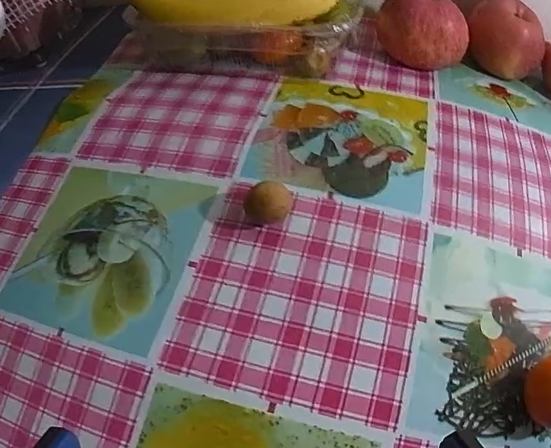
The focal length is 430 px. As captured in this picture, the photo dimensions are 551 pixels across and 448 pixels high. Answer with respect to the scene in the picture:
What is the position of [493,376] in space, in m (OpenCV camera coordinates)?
(0.117, 0.075, 0.195)

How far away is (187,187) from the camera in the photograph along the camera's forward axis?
26.8cm

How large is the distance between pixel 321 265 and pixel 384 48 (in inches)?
8.76

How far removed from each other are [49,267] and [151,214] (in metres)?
0.072

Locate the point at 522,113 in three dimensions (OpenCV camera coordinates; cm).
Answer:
(20.8, -10.3, 31.5)

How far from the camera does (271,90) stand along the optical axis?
322 mm

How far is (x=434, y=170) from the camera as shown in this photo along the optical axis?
0.271m

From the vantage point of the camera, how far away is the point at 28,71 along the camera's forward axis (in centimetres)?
38.2

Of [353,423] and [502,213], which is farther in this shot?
[502,213]

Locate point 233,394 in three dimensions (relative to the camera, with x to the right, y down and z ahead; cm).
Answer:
(-2.0, 8.1, 19.3)

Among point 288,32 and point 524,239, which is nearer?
point 524,239

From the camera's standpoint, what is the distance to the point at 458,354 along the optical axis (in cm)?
20.3

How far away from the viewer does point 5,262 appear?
24.2 centimetres

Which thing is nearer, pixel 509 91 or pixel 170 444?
pixel 170 444

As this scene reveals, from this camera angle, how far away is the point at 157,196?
0.265 metres

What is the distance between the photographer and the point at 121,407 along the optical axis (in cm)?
18.9

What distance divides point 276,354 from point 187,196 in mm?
116

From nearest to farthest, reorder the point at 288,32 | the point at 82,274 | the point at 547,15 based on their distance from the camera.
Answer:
the point at 82,274 < the point at 288,32 < the point at 547,15

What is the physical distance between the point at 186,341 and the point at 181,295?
27mm

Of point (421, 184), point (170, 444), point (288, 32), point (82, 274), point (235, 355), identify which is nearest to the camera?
point (170, 444)

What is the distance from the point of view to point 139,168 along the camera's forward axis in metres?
0.280

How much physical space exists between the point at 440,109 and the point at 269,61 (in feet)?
0.450

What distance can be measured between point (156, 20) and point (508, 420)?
355 mm
